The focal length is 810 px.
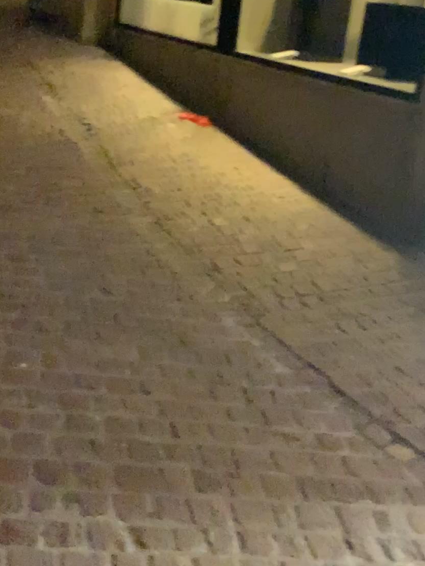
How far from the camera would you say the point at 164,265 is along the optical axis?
3.45 m

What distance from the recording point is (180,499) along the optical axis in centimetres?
209

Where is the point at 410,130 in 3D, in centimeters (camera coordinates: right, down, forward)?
(99, -76, 404)

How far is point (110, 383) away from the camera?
8.28ft

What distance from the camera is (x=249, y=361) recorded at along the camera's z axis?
2865mm

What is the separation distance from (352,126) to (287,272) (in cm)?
124

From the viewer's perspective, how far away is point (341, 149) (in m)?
4.52

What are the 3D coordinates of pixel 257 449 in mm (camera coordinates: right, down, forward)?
(131, 489, 2385)

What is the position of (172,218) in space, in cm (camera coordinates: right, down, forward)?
(-20, -31, 393)

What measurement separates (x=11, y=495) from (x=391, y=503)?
3.44 ft

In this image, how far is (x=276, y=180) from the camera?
4708 millimetres

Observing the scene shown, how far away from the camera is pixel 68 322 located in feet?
9.23

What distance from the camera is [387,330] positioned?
3229mm

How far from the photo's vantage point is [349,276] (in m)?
3.63

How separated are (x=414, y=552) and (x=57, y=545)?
923 millimetres
